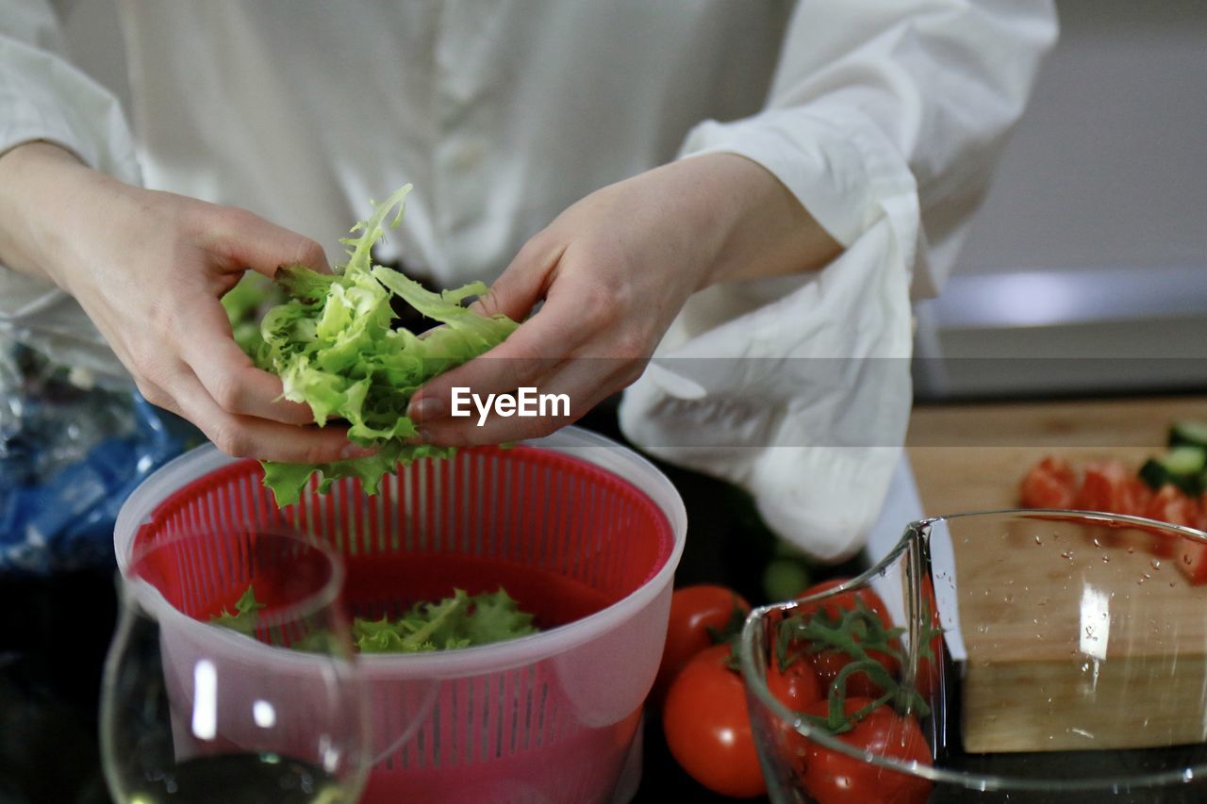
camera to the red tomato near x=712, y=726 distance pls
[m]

I'd say 0.769 m.

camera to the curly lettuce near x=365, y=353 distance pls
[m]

I'd say 0.704 m.

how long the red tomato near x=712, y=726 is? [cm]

around 6.3 cm

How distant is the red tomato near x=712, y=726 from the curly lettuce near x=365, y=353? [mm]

Roughly 224 mm.

